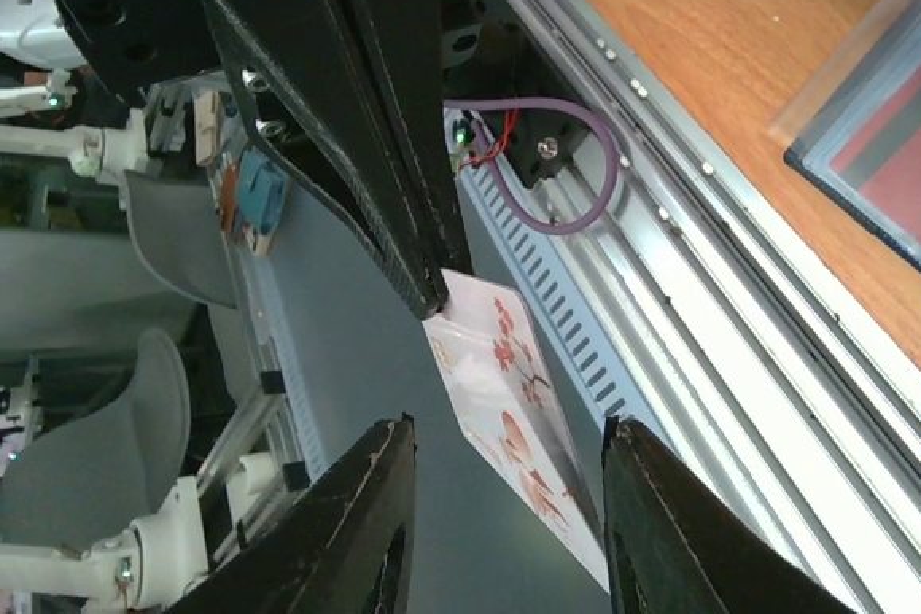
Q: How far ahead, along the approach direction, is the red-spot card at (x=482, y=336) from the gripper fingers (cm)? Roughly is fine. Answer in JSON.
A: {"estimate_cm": 3}
